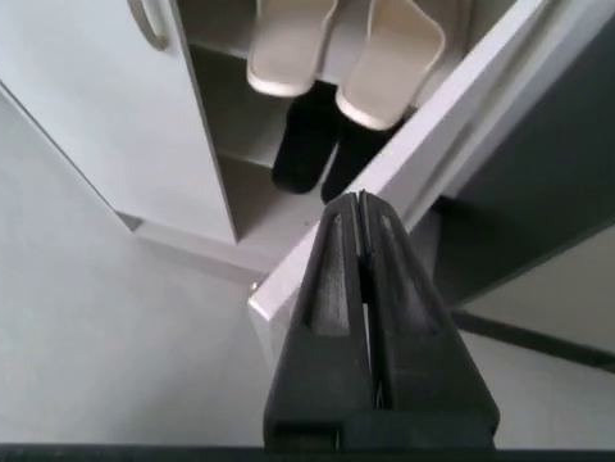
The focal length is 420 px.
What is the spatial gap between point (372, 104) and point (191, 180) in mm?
344

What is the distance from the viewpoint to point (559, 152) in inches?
23.19

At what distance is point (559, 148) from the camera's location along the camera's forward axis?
0.591 m

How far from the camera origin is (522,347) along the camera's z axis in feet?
3.363

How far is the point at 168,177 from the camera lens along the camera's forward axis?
0.701m

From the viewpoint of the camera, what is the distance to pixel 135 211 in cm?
89.8

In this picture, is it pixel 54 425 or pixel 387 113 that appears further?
pixel 54 425

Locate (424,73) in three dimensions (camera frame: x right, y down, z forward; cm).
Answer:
(13.7, -18.4, 48.8)

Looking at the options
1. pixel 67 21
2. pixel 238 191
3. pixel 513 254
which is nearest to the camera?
pixel 67 21

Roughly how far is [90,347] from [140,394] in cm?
16.3

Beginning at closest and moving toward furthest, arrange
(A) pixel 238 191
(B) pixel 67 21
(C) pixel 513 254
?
(B) pixel 67 21 → (C) pixel 513 254 → (A) pixel 238 191

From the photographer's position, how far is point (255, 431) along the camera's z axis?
954 mm

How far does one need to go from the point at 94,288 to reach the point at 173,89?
737mm

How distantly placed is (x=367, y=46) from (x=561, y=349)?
0.877 m

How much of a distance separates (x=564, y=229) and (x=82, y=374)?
1020 millimetres

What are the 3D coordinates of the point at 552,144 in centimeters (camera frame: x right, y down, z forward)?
(36.7, -13.0, 61.3)

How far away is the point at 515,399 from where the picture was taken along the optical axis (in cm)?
99.0

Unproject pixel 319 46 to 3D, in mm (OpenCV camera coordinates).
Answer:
(14, -215, 490)

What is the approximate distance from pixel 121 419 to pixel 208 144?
0.728m

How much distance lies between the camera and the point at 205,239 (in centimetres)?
104.9

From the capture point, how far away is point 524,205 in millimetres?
654

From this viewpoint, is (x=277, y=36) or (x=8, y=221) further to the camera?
(x=8, y=221)

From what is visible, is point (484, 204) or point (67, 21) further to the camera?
point (484, 204)
